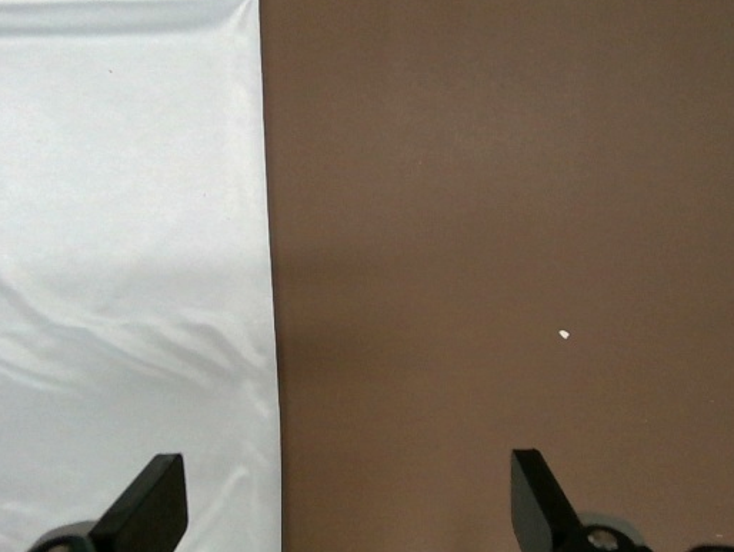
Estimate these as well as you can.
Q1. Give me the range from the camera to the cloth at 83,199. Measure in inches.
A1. 21.8 in

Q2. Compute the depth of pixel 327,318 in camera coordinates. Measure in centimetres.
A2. 56.9 cm

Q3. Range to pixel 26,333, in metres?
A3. 0.576 m

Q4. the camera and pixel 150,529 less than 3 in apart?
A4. no

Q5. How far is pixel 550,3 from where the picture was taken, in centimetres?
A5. 51.6 cm

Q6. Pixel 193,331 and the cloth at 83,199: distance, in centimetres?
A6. 17.0 cm

